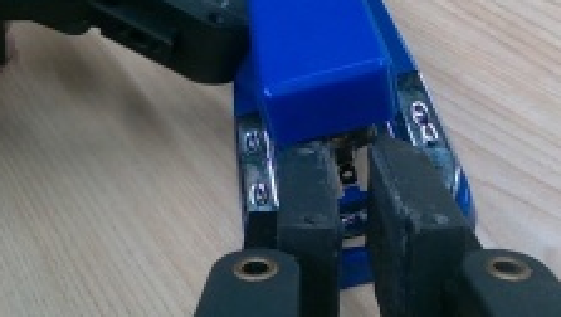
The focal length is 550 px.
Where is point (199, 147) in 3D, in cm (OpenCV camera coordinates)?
(-2.4, -0.3, 16.9)

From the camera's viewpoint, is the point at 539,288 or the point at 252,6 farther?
the point at 252,6

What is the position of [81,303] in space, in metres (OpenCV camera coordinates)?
(-0.051, 0.037, 0.144)

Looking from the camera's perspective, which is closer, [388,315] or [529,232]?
[388,315]

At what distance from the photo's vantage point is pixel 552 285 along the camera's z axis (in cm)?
6.4

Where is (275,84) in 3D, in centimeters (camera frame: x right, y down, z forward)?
(-0.1, -1.3, 9.6)

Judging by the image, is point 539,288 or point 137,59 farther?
point 137,59

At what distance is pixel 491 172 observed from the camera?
0.140 meters

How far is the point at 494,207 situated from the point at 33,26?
19.7 centimetres

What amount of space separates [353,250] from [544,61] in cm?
9.1

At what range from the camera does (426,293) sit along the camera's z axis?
0.074 m

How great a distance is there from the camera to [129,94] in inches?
7.52

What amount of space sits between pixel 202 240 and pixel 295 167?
67mm

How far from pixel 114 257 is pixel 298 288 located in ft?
0.322

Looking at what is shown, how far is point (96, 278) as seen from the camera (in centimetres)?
14.8

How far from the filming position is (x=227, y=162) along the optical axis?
16.2cm

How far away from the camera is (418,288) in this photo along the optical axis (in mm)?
74

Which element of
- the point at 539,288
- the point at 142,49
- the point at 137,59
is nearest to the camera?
the point at 539,288

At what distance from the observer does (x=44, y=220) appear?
6.49 inches

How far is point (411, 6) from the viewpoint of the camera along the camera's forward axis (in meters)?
0.187

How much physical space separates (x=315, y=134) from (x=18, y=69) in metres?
0.161

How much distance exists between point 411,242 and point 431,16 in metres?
0.129

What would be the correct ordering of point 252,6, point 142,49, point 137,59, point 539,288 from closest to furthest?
point 539,288 → point 252,6 → point 142,49 → point 137,59
